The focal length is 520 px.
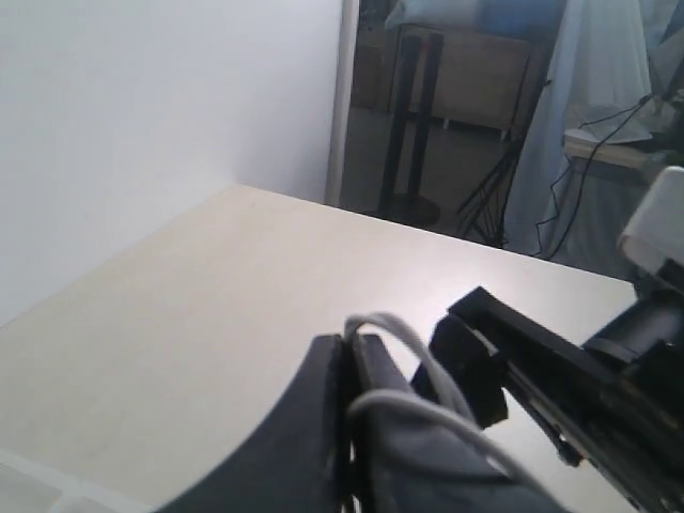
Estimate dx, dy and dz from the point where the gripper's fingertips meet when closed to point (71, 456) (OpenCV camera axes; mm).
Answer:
(-227, 157, 326)

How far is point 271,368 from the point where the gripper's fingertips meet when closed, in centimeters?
46.9

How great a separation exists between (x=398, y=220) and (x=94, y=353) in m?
2.104

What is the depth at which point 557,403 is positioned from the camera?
19.4 cm

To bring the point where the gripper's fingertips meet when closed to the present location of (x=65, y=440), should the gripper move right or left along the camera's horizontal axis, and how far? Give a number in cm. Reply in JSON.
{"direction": "left", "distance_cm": 23.9}

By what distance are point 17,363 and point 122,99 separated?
0.328m

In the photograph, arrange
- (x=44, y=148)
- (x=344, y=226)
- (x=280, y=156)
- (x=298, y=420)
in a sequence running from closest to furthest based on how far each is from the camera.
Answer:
(x=298, y=420), (x=44, y=148), (x=344, y=226), (x=280, y=156)

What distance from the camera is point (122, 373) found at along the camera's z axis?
0.537 m

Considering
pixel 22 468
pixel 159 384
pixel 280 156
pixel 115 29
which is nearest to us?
pixel 22 468

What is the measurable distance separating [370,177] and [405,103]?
87.2 centimetres

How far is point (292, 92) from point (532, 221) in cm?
131.3

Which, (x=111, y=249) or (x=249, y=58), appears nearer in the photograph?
(x=111, y=249)

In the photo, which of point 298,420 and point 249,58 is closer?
point 298,420

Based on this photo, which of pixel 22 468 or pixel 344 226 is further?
pixel 344 226

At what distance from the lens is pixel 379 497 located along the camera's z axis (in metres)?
0.061

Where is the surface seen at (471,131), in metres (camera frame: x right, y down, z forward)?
(0.978, -0.745, 3.915)

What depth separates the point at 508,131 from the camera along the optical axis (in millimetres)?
3774

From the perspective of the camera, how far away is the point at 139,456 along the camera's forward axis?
1.488 feet

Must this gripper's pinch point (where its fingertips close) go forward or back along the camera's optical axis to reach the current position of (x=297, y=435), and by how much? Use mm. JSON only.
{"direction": "back", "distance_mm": 43}

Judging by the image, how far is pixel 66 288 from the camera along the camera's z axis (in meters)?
0.652

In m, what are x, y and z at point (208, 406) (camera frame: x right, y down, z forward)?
(-0.127, 0.169, 0.512)

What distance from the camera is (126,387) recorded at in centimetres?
52.2

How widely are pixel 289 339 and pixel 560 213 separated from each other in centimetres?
141.3

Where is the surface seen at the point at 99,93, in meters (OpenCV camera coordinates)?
(-0.283, -0.163, 0.625)

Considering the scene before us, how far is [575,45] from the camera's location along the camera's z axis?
6.577 feet

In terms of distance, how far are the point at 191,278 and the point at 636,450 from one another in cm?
60.7

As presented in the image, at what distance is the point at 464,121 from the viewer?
377.5 centimetres
